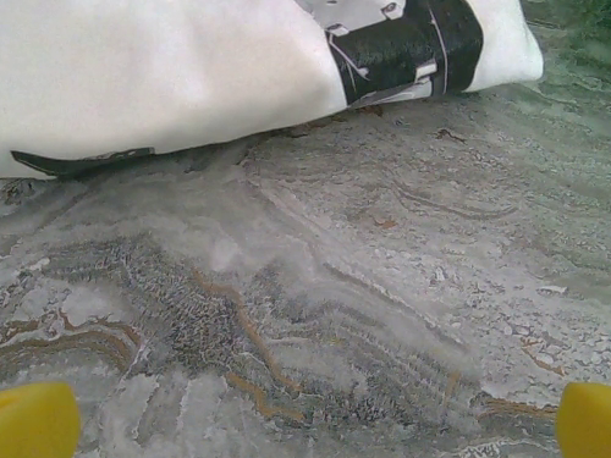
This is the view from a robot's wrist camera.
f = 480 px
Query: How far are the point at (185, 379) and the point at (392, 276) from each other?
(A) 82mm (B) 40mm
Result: (A)
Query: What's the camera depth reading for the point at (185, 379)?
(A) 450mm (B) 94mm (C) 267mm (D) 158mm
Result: (D)
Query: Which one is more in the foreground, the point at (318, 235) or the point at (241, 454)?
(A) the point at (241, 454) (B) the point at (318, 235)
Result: (A)
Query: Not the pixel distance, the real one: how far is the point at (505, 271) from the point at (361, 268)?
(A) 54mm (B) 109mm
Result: (A)
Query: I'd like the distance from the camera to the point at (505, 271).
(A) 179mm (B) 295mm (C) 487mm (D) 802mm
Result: (A)
